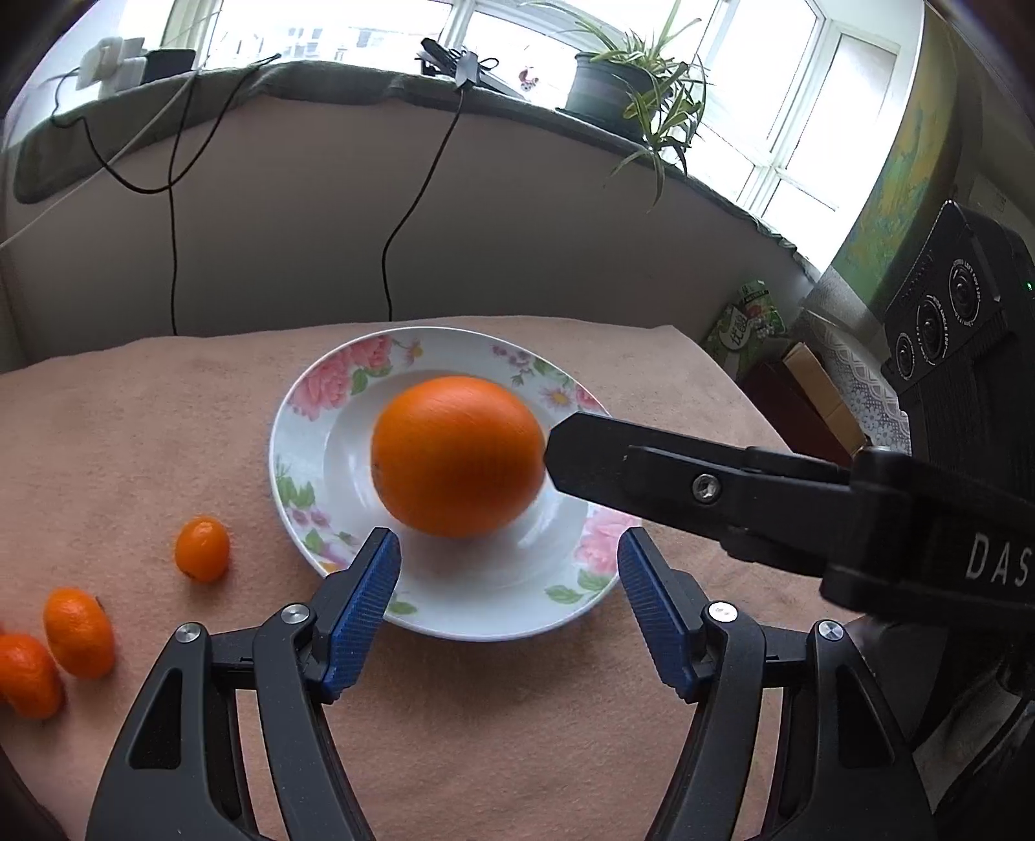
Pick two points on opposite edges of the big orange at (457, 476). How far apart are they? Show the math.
Real span ≈ 6.1 cm
Endpoints: (457, 375), (457, 539)
Span in the image = 539 - 375 = 164 px
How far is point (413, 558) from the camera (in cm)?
15.9
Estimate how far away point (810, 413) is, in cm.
64.9
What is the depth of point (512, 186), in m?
0.381
